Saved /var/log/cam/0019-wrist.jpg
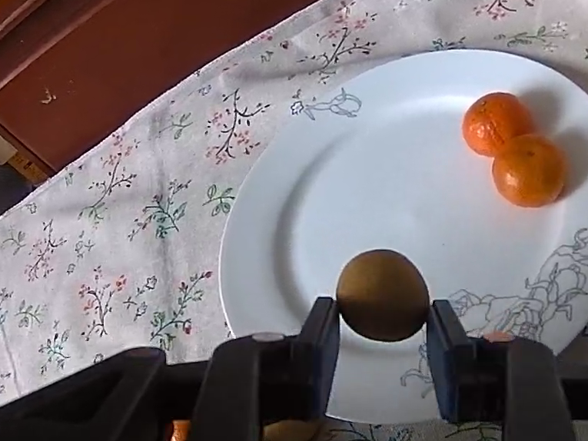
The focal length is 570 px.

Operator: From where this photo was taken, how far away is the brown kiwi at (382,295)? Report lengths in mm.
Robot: It's 143 mm away.
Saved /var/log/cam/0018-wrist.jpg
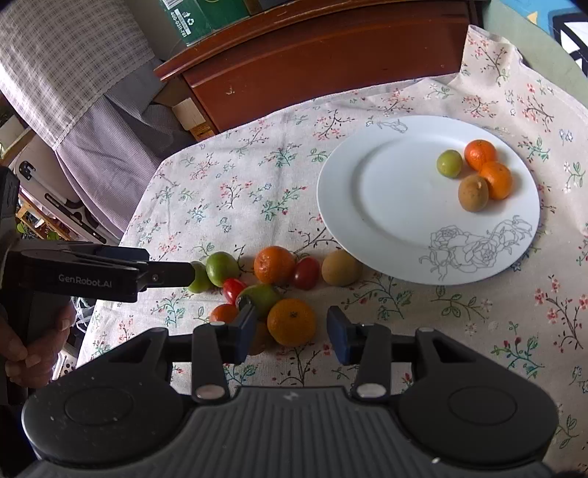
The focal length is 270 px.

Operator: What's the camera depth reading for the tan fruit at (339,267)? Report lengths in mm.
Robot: 193 mm from the camera.
